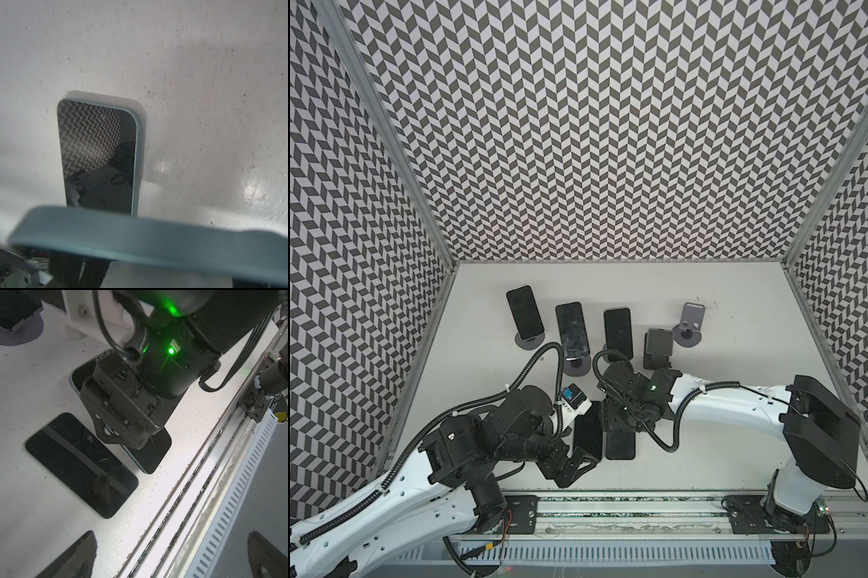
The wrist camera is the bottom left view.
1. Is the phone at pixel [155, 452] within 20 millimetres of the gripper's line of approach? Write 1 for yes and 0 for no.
0
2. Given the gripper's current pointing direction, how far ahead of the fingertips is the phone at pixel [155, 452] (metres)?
0.182 metres
